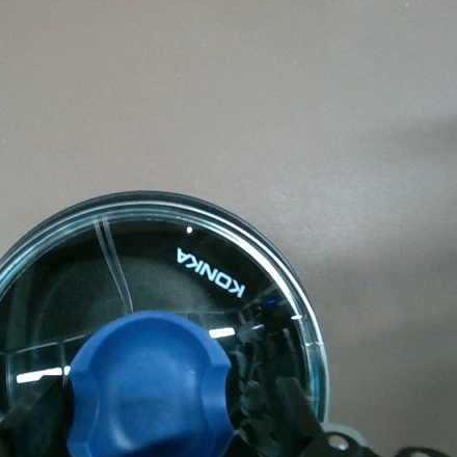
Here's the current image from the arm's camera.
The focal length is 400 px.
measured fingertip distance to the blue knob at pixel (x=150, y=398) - 3.0 centimeters
